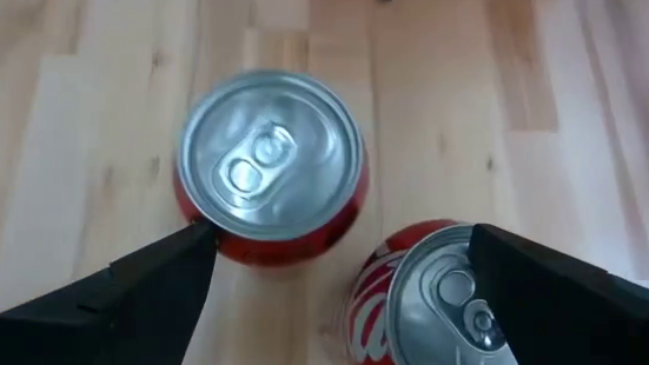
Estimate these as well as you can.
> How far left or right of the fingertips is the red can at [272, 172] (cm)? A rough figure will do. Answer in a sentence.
The left/right displacement of the red can at [272, 172] relative to the tool tip is 2 centimeters to the left.
